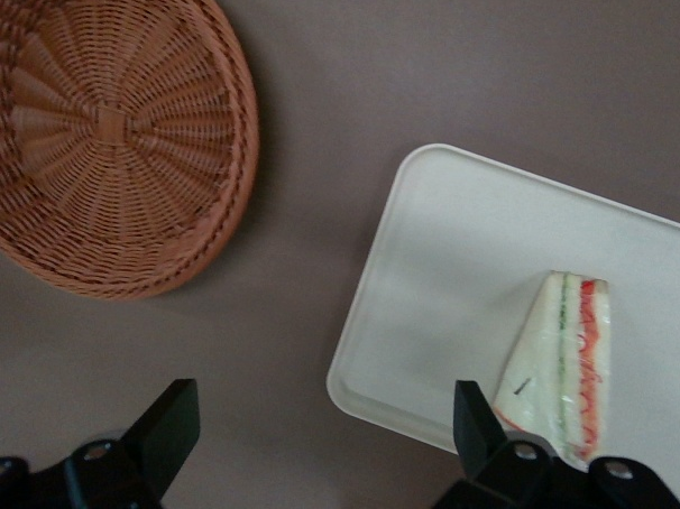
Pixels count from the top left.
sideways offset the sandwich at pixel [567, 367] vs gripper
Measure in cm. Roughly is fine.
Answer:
Probably 18 centimetres right.
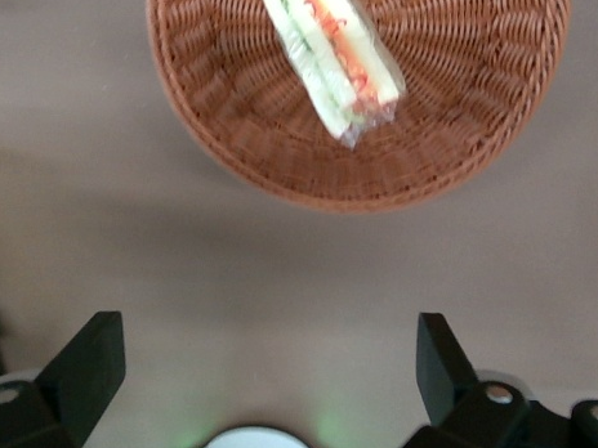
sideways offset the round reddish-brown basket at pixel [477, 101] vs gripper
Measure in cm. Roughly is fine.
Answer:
Probably 15 centimetres right.
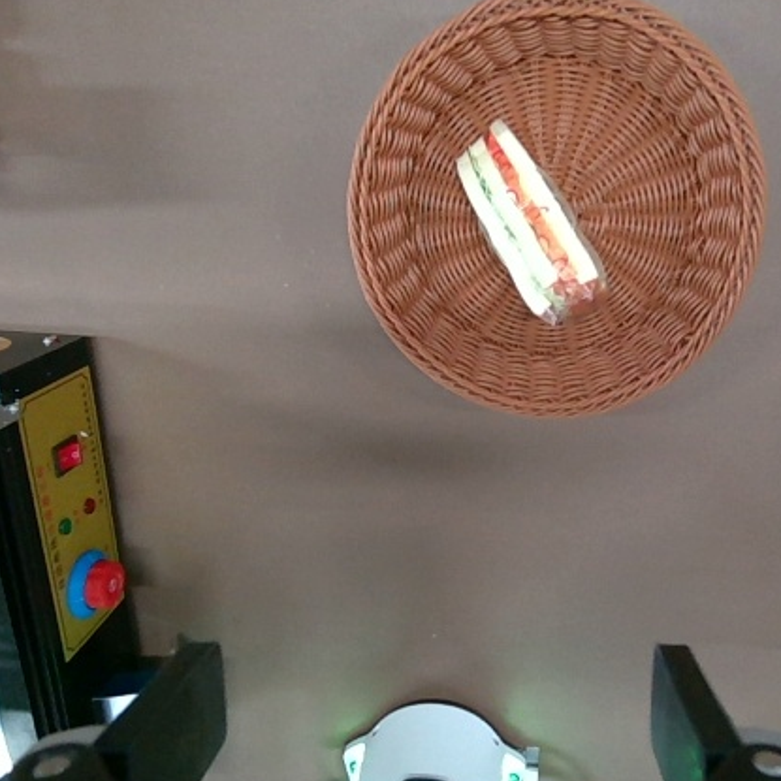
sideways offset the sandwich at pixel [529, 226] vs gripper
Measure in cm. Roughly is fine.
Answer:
Probably 3 centimetres right.
